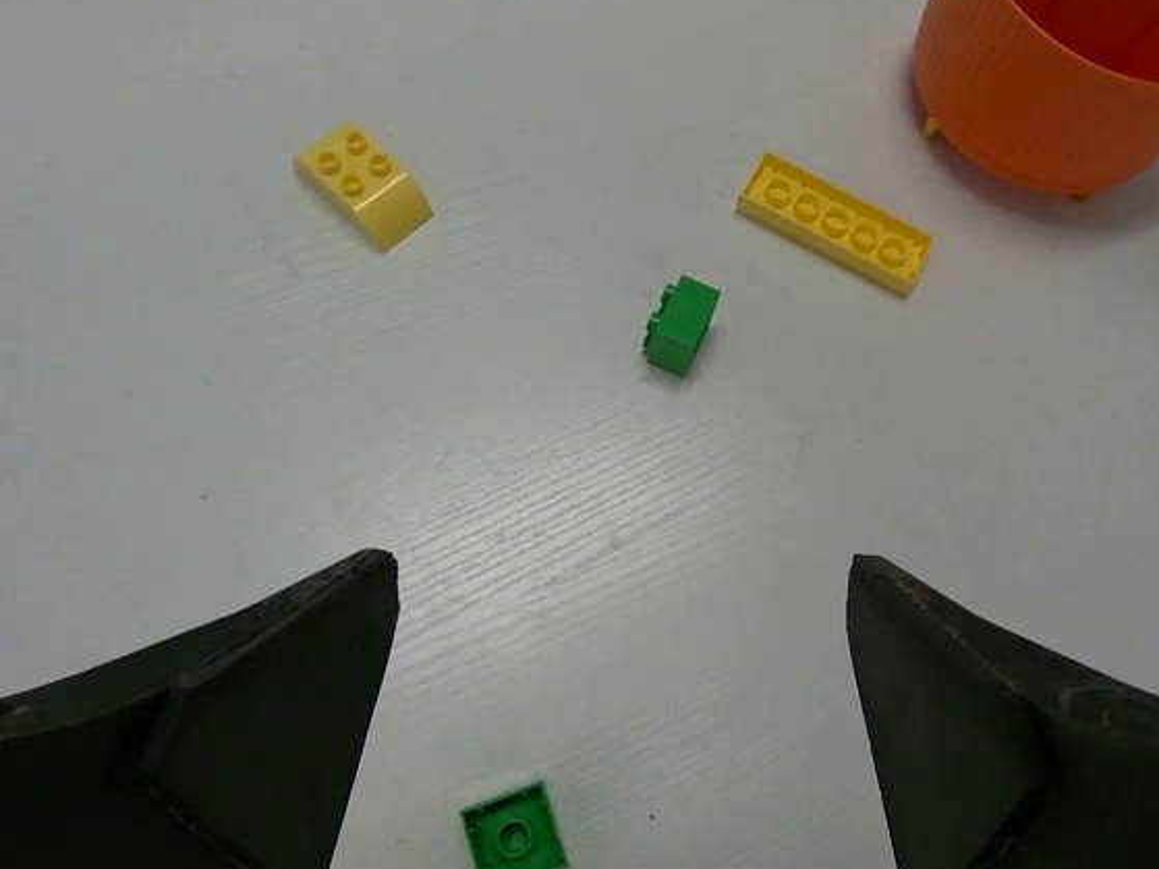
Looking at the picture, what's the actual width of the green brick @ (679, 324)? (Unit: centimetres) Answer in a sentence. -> In reality, the green brick @ (679, 324) is 2.3 cm wide.
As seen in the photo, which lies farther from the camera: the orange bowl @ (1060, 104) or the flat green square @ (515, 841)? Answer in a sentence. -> Between the orange bowl @ (1060, 104) and the flat green square @ (515, 841), the greater distance from the camera belongs to the orange bowl.
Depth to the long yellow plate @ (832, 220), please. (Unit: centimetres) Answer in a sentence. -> In camera coordinates, the long yellow plate @ (832, 220) has a depth of 40.6 cm.
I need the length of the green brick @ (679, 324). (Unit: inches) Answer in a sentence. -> Physically, the green brick @ (679, 324) is about 1.6 in in length.
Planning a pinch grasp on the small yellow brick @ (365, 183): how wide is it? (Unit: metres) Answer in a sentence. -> The span of the small yellow brick @ (365, 183) from edge to edge is 0.033 m.
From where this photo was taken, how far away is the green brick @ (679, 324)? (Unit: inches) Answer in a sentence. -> The green brick @ (679, 324) lies at roughly 13.8 in from the camera.
